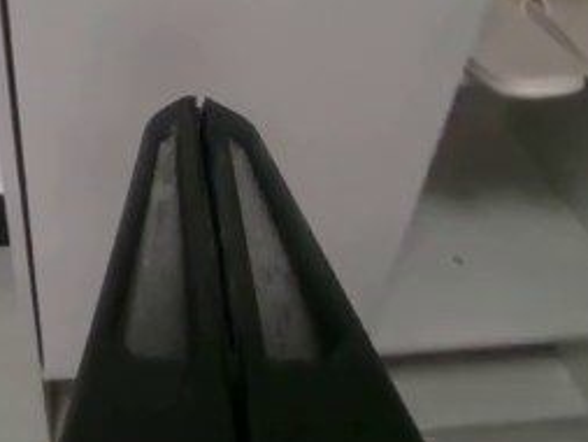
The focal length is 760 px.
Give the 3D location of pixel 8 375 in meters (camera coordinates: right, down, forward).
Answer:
(-0.261, 0.143, 0.674)

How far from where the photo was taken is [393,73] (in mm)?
408

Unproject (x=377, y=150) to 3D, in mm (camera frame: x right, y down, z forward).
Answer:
(44, -40, 445)

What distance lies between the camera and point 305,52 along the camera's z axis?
38.1 cm

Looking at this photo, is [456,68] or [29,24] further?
[456,68]

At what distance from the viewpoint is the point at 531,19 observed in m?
0.543

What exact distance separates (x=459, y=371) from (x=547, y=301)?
120 millimetres

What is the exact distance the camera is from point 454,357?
2.489 ft

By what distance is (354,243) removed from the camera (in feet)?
1.633

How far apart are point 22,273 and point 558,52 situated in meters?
0.358

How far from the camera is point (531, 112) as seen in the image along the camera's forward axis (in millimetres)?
785

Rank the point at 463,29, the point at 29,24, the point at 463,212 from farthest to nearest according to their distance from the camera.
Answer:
the point at 463,212 → the point at 463,29 → the point at 29,24

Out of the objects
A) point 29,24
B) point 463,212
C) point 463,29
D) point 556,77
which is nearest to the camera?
point 29,24

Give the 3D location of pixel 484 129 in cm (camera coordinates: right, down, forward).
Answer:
(17.9, -9.1, 79.0)

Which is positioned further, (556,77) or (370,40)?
(556,77)

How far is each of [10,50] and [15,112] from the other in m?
0.036

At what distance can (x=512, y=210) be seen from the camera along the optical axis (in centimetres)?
73.1

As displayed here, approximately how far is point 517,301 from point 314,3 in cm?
38.0

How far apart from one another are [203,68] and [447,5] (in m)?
0.122

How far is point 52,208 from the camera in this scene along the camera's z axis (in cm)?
40.2

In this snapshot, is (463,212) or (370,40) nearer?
(370,40)

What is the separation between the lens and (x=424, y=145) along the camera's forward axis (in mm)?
452

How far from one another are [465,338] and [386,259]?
145 millimetres
